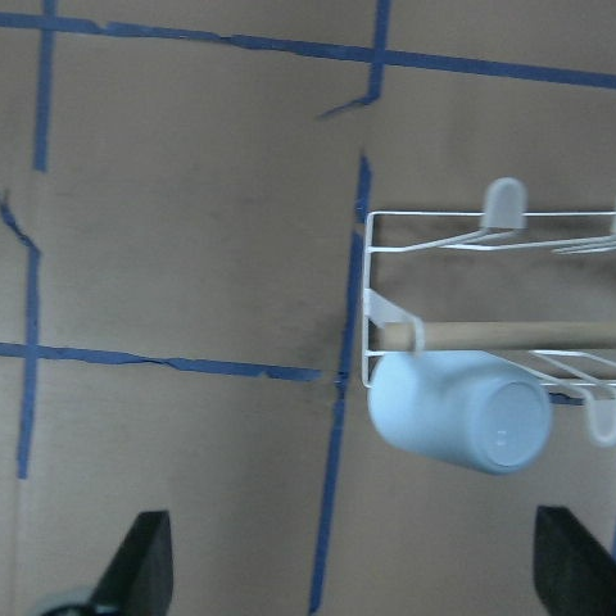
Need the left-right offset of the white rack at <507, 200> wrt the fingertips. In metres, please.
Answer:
0.086 m to the right
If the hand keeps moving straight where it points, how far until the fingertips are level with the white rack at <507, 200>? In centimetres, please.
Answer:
roughly 14.0 cm
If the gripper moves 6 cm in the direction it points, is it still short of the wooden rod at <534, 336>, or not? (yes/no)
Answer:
yes
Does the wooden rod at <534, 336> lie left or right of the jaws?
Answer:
right
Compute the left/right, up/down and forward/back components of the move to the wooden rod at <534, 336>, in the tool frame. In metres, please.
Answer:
0.094 m to the right, 0.034 m up and 0.120 m forward
